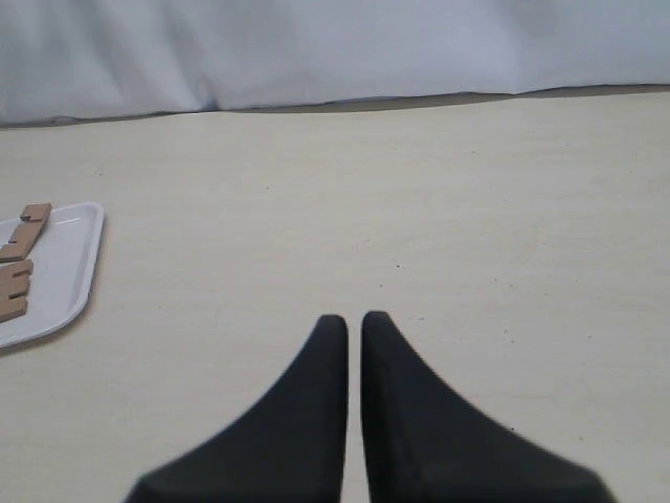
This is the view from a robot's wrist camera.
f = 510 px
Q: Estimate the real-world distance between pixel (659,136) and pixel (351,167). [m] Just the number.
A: 0.31
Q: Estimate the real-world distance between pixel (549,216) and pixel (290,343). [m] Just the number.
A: 0.25
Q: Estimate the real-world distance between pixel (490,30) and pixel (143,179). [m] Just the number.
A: 0.44
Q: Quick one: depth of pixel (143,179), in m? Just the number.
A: 0.60
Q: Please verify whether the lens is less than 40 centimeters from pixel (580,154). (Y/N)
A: N.
